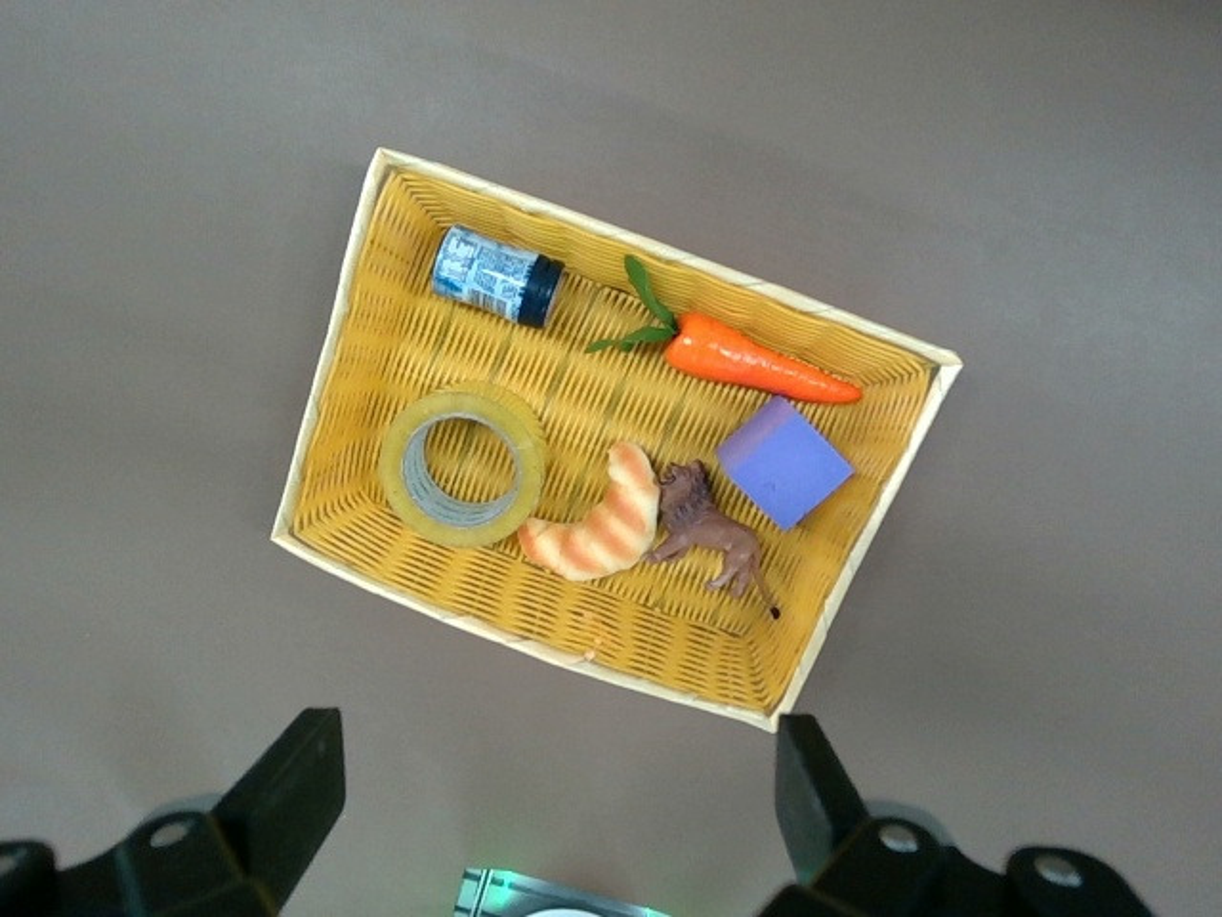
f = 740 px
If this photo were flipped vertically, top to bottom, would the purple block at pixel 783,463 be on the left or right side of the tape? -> Right.
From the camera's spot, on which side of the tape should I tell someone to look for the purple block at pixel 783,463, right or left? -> Right.
